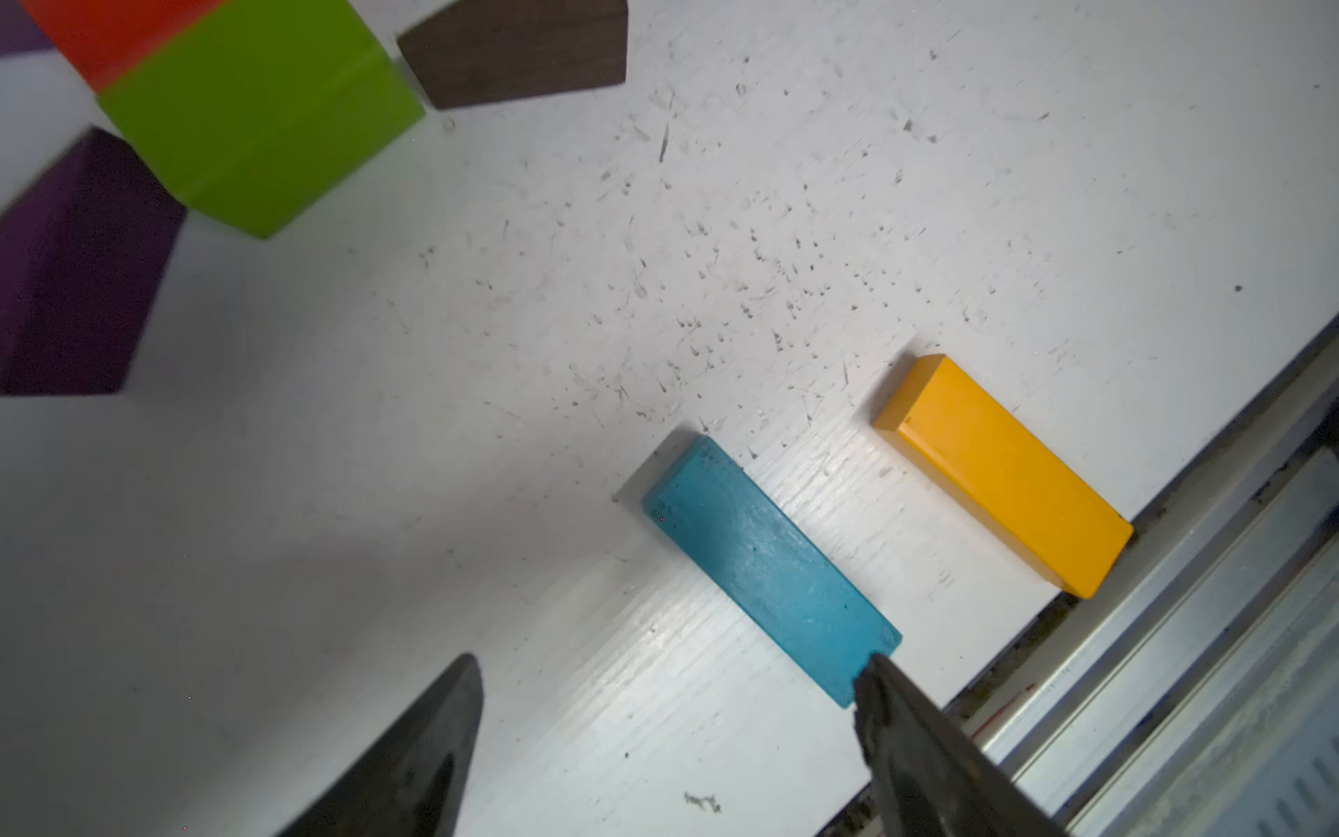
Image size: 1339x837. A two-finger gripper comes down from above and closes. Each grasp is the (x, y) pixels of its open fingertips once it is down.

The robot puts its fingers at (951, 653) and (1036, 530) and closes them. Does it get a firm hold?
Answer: No

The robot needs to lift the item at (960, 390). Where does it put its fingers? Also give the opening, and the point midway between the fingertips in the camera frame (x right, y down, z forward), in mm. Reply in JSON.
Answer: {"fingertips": [[948, 538], [1031, 414]], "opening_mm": 51, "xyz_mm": [115, 22, 166]}

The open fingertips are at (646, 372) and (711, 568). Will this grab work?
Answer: No

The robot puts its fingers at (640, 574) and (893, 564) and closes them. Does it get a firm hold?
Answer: Yes

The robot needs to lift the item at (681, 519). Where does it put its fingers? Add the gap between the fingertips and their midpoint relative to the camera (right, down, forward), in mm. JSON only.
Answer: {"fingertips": [[712, 626], [818, 502]], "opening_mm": 52, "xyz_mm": [33, 49, 157]}

